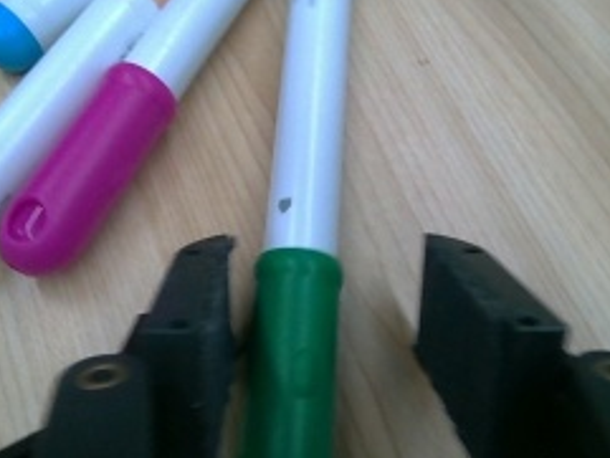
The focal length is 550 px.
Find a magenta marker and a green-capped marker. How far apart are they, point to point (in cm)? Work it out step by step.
Magenta marker: at (59, 208), depth ≈ 10.3 cm
Green-capped marker: at (287, 446), depth ≈ 8.7 cm
Gap in the image plane ≈ 5.7 cm
Depth gap = 10.3 - 8.7 = 1.6 cm
Distance = sqrt(gap in the image plane^2 + depth gap^2) = sqrt(5.7^2 + 1.6^2) = 5.9 cm
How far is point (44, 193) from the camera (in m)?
0.103
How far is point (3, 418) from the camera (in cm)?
10.3
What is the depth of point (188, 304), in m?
0.073
